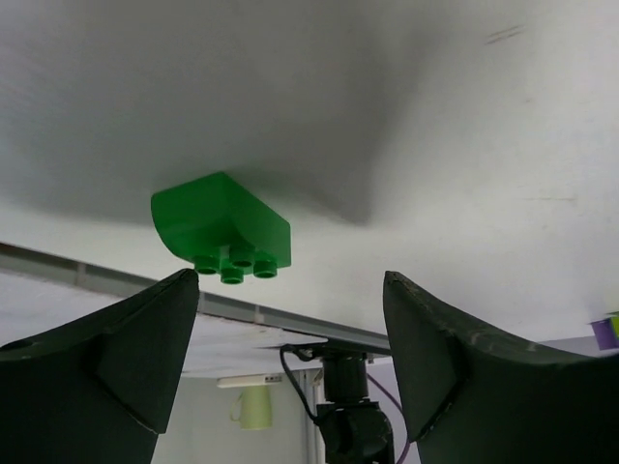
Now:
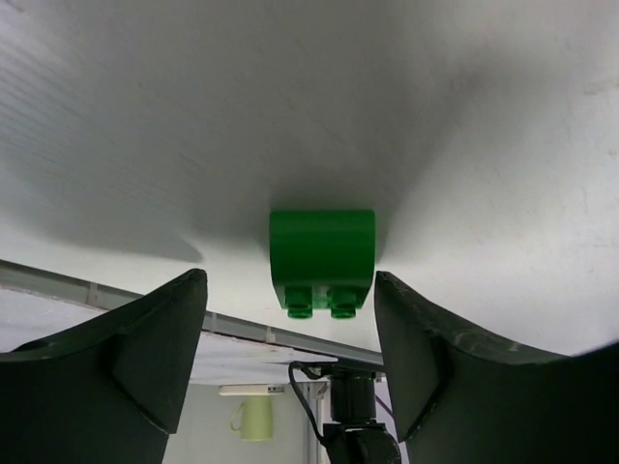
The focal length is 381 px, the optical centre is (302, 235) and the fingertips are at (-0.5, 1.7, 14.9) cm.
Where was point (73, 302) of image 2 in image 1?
[63, 284]
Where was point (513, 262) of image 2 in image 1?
[470, 221]
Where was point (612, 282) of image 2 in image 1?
[566, 239]
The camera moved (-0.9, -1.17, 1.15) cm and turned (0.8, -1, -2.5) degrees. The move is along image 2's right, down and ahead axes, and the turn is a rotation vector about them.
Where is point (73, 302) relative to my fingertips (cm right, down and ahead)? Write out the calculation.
Same point in image 1: (63, 284)
Lens distortion: small
Without the rotation = (63, 284) rotated by (-0.8, 1, 2.5) degrees = (70, 279)
Shift in y = 279 - 302 = -23 px
Pixels from centre = 279 - 235 = 44 px
Depth = (focal length * move down - pixels from centre * move ahead) / shift = (381 * (-1.17) - 44 * 1.15) / (-23) = (-445.77 - 50.6) / (-23) = -496.37 / (-23) = 21.6 cm
Right of the camera = (x - centre x) * depth / focal length = (73 - 302) * 21.6 / 381 = -13.0 cm
Down from the camera = (y - centre y) * depth / focal length = (302 - 235) * 21.6 / 381 = 3.8 cm
From the fingertips = (right, down, depth) - fingertips = (-13.0, 3.8, 21.6) - (-0.5, 1.7, 14.9) = (-12.5, 2.1, 6.7) cm
Between the fingers? no
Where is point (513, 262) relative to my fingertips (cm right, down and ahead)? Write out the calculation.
Same point in image 1: (470, 221)
Lens distortion: small
Without the rotation = (470, 221) rotated by (-0.8, 1, 2.5) degrees = (478, 234)
Shift in x = 478 - 513 = -35 px
Pixels from centre = 478 - 302 = 176 px
Depth = (focal length * move right - pixels from centre * move ahead) / shift = (381 * (-0.9) - 176 * 1.15) / (-35) = (-342.9 - 202.4) / (-35) = -545.3 / (-35) = 15.6 cm
Right of the camera = (x - centre x) * depth / focal length = (513 - 302) * 15.6 / 381 = 8.6 cm
Down from the camera = (y - centre y) * depth / focal length = (262 - 235) * 15.6 / 381 = 1.1 cm
From the fingertips = (right, down, depth) - fingertips = (8.6, 1.1, 15.6) - (-0.5, 1.7, 14.9) = (9.1, -0.6, 0.7) cm
Between the fingers? no
